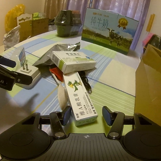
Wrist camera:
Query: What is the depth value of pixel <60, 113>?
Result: I'd say 9.9 cm.
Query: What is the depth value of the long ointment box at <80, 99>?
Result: I'd say 16.9 cm.
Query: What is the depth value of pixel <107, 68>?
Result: I'd say 31.0 cm.
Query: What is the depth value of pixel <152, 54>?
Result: I'd say 17.5 cm.
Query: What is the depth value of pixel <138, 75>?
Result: I'd say 25.5 cm.
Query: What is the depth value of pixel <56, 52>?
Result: I'd say 23.6 cm.
